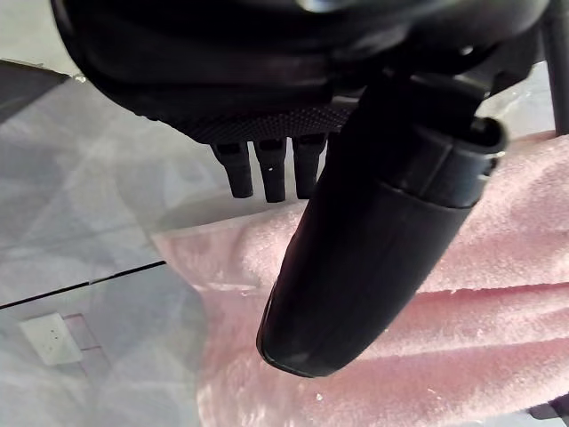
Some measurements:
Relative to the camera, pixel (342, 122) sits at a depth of 69 mm.
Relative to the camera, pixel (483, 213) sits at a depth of 169 mm.
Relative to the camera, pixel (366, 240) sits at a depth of 53 mm.
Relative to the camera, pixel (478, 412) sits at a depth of 179 mm.
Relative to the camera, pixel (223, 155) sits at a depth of 109 mm.
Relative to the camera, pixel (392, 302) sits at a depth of 63 mm.
